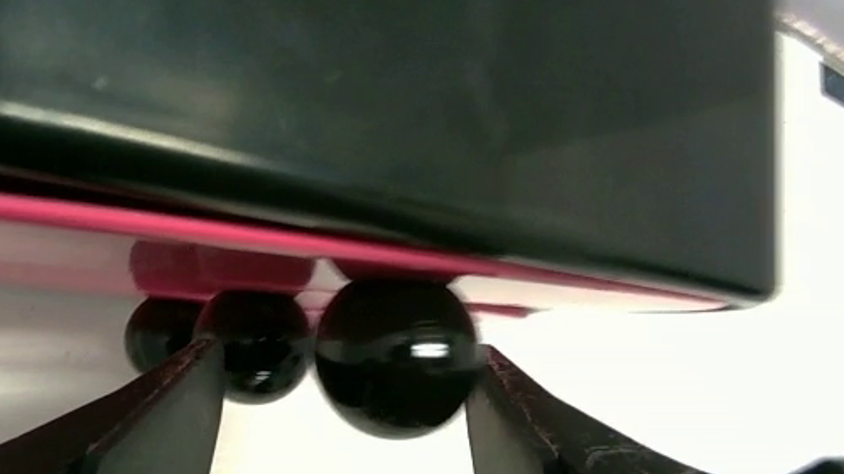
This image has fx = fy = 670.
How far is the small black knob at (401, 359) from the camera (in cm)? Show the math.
Actual span ≈ 3.1 cm
Opposite edges: (316, 359), (481, 359)
Span in the image = 481 - 316 = 165 px
Depth = focal length × actual span / span in the image = 670 × 3.1 / 165 = 12.6 cm
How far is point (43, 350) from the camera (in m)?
0.225
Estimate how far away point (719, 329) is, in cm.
48.3
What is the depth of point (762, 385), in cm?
51.5
